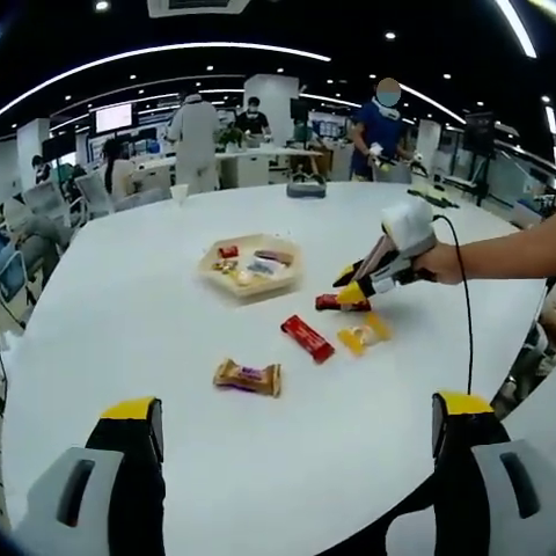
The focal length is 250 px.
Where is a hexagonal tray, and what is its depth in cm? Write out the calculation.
Pixel: (248, 243)
Opposite edges: (200, 274), (301, 257)
Apparent size = sqrt((301 - 200)^2 + (274 - 257)^2) = 102 px
Physical size ≈ 20.8 cm
Distance from the camera = focal length * physical size / apparent size = 250 * 20.8 / 102 = 51.0 cm
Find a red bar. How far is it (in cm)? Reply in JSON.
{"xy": [294, 327], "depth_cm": 35.7}
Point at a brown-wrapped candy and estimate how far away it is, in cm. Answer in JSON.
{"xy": [261, 381], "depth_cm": 27.3}
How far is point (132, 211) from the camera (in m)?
0.844
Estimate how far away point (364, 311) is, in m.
0.410
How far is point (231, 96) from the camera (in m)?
4.743
